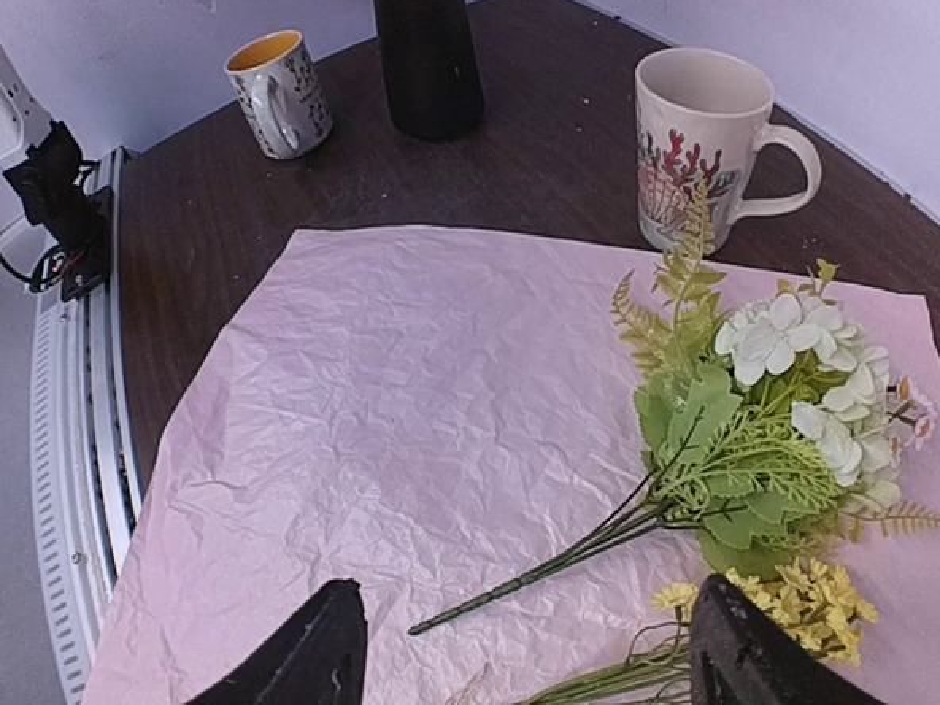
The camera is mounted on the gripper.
If the gripper closed right now aiming at the cream mug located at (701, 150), on which side of the gripper, from the camera's view, would the cream mug be left behind, left or right?
right
If this photo were rotated a quarter turn anticlockwise, which part would the cream mug end up in, bottom or top?
top
